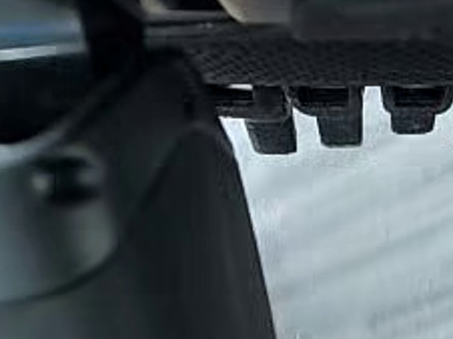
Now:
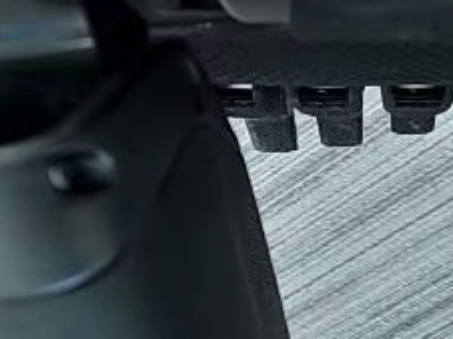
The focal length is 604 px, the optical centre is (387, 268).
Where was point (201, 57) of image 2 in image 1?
on the gripper
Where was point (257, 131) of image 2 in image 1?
on the gripper
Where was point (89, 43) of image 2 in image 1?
on the gripper
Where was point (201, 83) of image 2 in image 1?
on the gripper
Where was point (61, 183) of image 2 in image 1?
on the gripper
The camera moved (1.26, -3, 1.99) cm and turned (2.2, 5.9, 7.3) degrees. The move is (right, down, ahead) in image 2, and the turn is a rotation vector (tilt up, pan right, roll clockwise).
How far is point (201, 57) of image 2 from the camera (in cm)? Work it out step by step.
Match in image 1: it moves with the camera, so can't triangulate
Depth by eye ≈ 7.5 cm
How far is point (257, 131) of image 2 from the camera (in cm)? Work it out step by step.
Match in image 1: it moves with the camera, so can't triangulate
Depth by eye ≈ 12.9 cm
